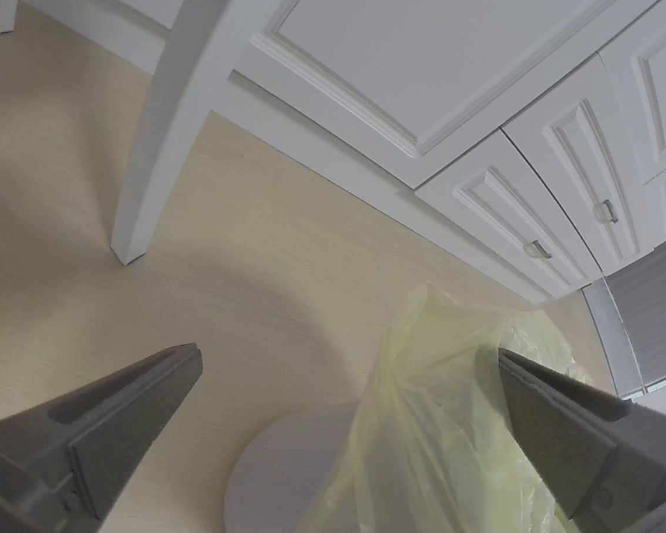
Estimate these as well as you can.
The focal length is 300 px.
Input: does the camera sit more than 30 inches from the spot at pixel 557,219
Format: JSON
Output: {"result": false}
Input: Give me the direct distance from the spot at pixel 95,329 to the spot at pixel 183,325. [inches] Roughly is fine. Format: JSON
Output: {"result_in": 3}
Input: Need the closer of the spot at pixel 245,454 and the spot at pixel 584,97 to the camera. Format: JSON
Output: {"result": "spot at pixel 245,454"}
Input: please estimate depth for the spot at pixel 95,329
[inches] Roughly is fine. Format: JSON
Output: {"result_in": 9}
